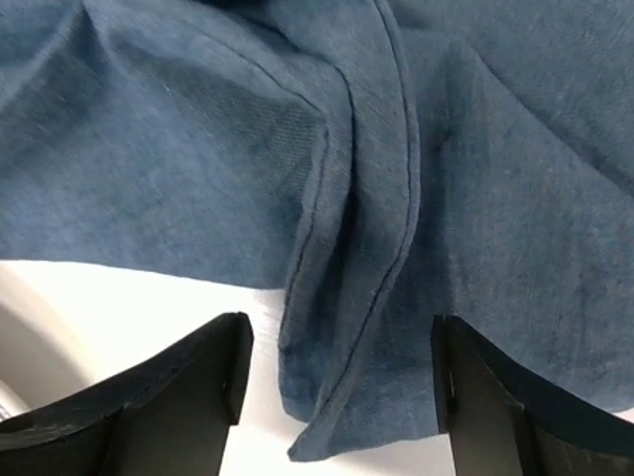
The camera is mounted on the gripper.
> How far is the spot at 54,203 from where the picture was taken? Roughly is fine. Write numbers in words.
Fifteen centimetres.
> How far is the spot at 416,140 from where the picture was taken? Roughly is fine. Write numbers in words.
Twelve centimetres.
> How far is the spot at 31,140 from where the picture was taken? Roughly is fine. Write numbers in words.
Fourteen centimetres.
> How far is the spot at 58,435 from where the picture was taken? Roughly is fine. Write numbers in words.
Seven centimetres.
